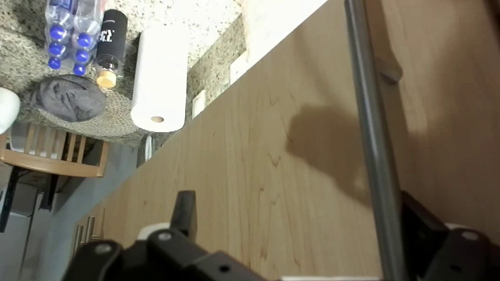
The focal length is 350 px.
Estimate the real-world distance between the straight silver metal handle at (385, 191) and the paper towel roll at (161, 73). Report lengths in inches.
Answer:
Approximately 37.7 in.
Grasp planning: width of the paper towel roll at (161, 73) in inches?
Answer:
5.9 in or so.
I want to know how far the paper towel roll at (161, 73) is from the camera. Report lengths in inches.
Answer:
Estimated at 39.8 in.
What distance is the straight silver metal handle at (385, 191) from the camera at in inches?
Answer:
Depth: 5.3 in.
